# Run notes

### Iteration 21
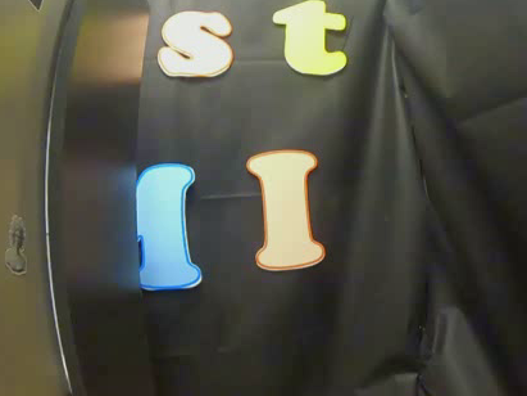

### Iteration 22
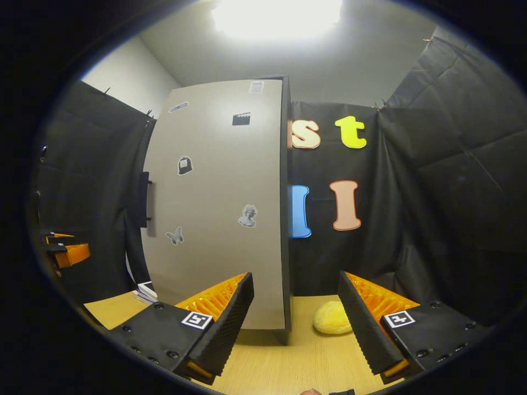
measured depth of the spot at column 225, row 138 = 40.4 cm.
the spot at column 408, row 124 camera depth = 60.0 cm.
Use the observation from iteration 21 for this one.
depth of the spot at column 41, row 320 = 32.4 cm.
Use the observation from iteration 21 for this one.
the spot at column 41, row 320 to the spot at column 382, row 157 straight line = 92.7 cm.
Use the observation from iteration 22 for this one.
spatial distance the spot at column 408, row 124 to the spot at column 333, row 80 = 73.6 cm.
